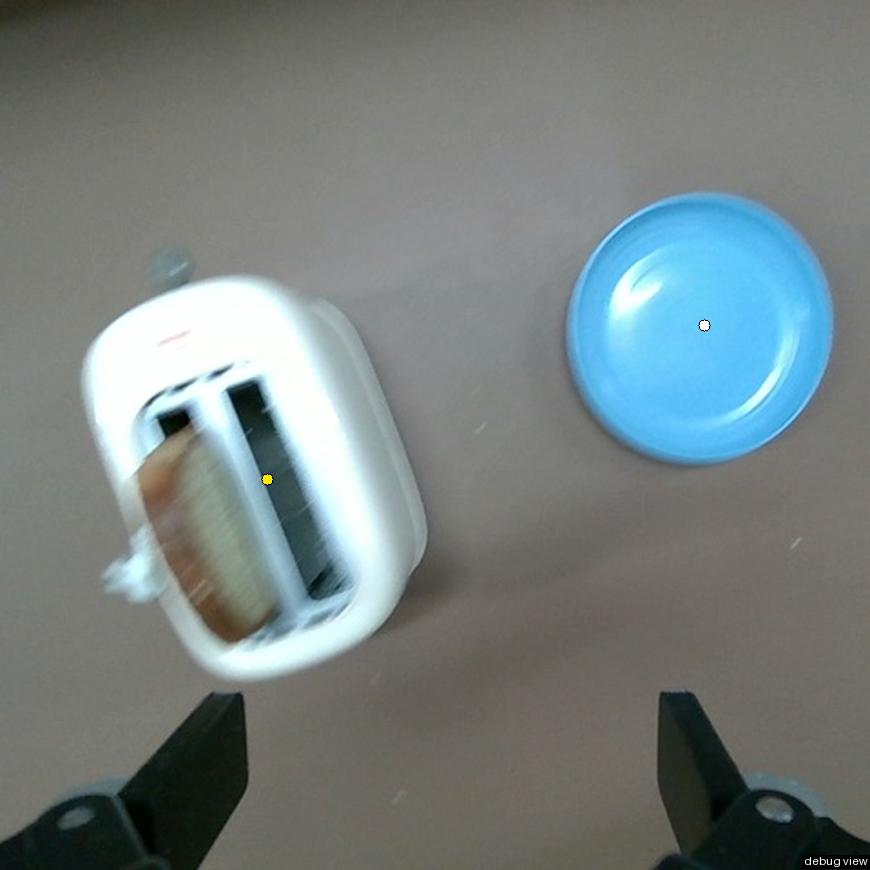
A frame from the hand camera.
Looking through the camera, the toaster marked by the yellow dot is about 395 millimetres away.
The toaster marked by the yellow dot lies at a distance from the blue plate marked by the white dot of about 341 millimetres.
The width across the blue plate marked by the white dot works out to 202 millimetres.
